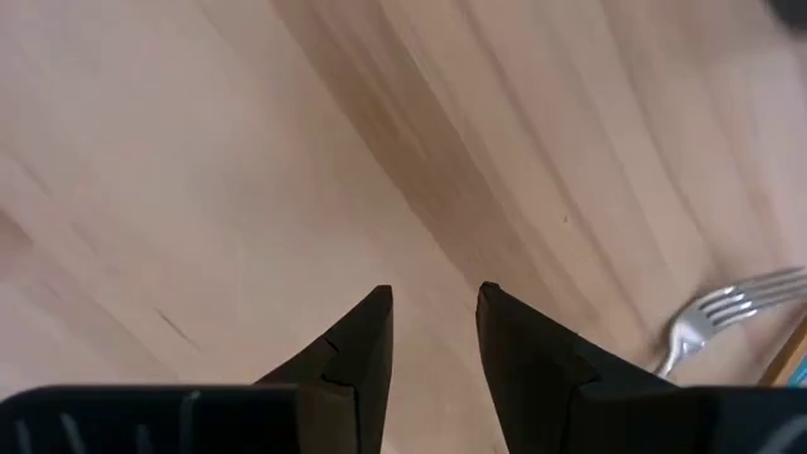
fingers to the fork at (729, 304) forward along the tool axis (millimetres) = 59
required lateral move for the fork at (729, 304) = right
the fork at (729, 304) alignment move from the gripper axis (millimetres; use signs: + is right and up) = [133, -37]
